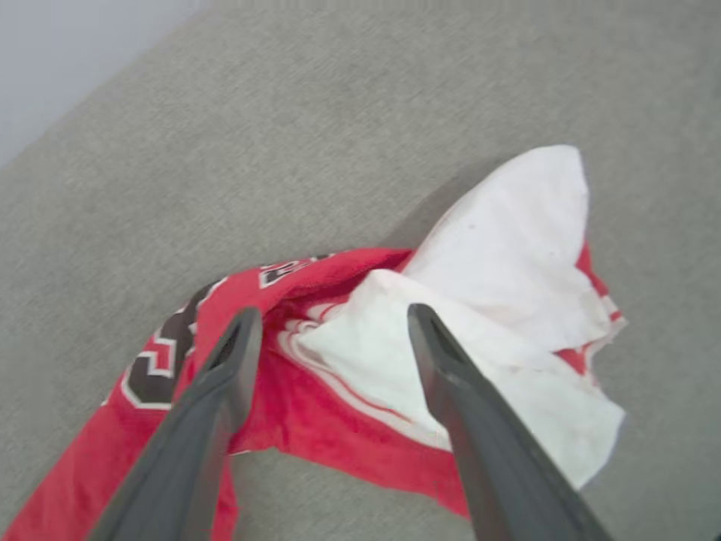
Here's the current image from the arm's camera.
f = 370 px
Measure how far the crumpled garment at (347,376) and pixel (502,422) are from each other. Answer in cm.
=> Close to 10.5 centimeters.
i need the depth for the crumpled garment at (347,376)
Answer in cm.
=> The camera is 16.6 centimeters from the crumpled garment at (347,376).
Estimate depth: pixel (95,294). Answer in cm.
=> That's 20.8 centimeters.
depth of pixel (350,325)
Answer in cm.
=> It's roughly 15.5 centimeters from the lens.
